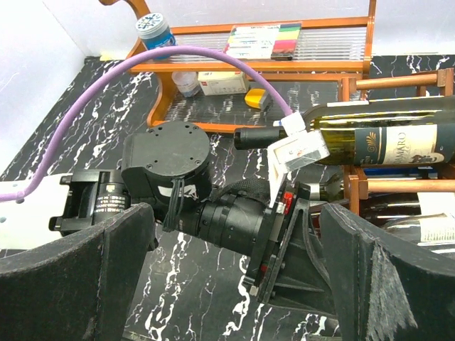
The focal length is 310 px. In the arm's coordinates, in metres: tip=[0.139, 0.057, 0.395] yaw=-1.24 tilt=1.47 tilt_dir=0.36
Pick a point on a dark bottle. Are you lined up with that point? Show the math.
Dark bottle: at (450, 128)
Where the gripper would land, going straight down: (305, 324)
Gap right in the image ≈ 0.182 m
Gap up in the image ≈ 0.141 m
Image right, in the arm's axes = (cos(yaw), sin(yaw)) = (cos(-1.24), sin(-1.24)) = (0.325, -0.946)
Image up, in the arm's axes = (-sin(yaw), cos(yaw)) = (0.946, 0.325)
Move = gap right × image right + gap up × image up = 0.182 × (0.325, -0.946) + 0.141 × (0.946, 0.325) = (0.193, -0.126) m
New position = tip + move = (0.139, 0.057) + (0.193, -0.126) = (0.332, -0.069) m
Length of the move = √(0.193² + (-0.126)²) = 0.230 m
Lined up (within 0.02 m)? 0.230 ≥ 0.02, so no
